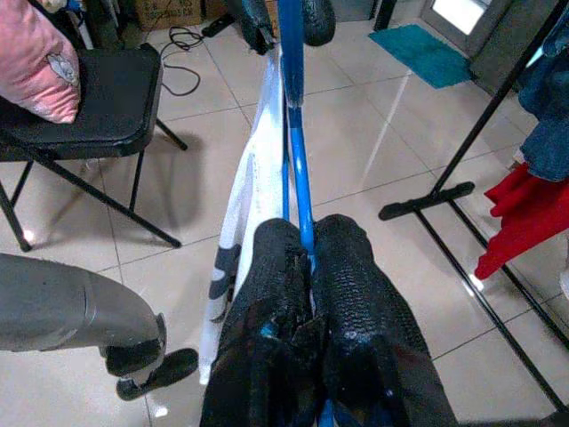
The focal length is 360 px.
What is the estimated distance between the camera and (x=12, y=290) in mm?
344

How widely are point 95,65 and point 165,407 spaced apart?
33.77 inches

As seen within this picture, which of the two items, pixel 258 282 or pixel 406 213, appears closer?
pixel 258 282

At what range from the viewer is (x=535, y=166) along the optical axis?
678mm

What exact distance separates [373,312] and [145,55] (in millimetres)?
1085

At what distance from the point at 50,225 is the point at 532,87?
1.267 m

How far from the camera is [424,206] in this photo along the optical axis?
1195 millimetres

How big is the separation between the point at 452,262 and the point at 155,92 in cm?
97.6

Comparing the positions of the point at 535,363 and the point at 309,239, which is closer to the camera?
the point at 309,239

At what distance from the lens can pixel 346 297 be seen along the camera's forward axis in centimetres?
6.5

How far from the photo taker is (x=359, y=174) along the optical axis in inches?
50.54

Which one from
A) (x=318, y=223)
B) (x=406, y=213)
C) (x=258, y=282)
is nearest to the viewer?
(x=258, y=282)

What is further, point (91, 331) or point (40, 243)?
point (40, 243)

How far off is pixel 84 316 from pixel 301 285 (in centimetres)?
42.6

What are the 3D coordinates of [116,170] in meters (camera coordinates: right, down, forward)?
(-0.572, -0.129, 1.196)

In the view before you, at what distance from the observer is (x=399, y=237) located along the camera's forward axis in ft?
3.728

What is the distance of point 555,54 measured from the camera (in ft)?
1.885

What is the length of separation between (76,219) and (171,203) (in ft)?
0.918

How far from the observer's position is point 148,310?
21.40 inches

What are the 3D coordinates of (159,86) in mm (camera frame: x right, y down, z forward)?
(-324, -311, 908)

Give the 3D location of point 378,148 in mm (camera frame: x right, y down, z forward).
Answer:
(359, -235, 1388)

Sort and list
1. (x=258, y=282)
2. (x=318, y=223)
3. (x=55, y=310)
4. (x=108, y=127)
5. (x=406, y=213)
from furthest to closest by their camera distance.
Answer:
(x=406, y=213) → (x=108, y=127) → (x=55, y=310) → (x=318, y=223) → (x=258, y=282)

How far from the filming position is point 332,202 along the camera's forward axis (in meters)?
1.189
